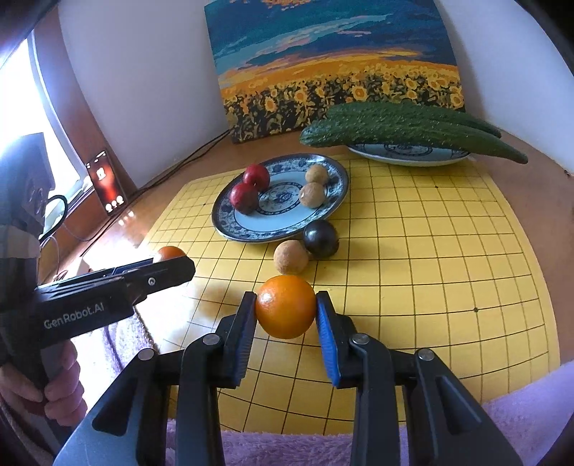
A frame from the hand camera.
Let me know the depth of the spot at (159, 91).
Approximately 37.6 centimeters
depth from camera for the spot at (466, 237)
Approximately 13.8 centimeters
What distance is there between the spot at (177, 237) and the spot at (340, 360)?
Approximately 24.4 centimeters
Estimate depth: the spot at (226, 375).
Approximately 6.2 centimeters
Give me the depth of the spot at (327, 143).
Approximately 23.7 centimeters
